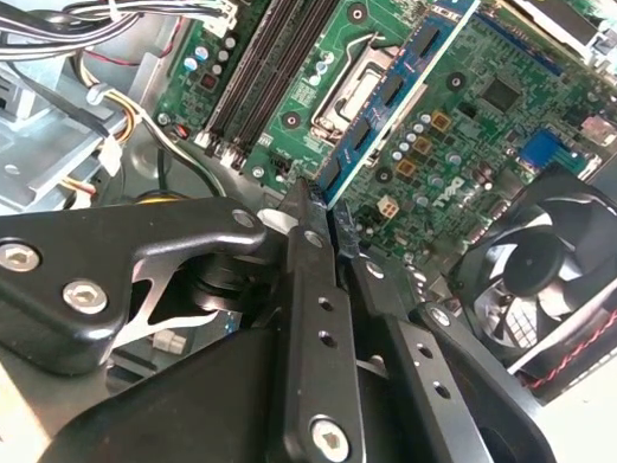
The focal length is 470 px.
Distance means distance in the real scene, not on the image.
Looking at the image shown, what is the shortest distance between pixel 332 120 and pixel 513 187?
0.136m

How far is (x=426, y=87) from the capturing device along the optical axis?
0.973ft

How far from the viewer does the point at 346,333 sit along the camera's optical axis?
9.1 centimetres

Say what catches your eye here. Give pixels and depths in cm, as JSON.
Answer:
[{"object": "green motherboard", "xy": [494, 116], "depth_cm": 31.2}]

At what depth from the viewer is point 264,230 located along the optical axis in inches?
4.72

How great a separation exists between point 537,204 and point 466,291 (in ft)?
0.212

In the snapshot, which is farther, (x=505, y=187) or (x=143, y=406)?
(x=505, y=187)

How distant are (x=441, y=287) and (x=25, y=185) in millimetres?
268

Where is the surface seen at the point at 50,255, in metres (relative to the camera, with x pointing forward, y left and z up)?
(0.076, 0.044, -0.004)

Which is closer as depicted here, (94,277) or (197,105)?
(94,277)

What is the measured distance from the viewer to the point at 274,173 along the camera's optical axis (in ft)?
1.081

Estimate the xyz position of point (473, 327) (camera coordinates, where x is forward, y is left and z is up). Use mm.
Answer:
(273, -94, -55)

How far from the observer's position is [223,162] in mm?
305

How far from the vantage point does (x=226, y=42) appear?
10.84 inches

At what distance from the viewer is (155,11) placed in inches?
9.11

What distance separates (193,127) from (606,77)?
0.233m

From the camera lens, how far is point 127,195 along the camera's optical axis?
0.343 meters

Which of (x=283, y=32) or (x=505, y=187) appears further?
(x=505, y=187)
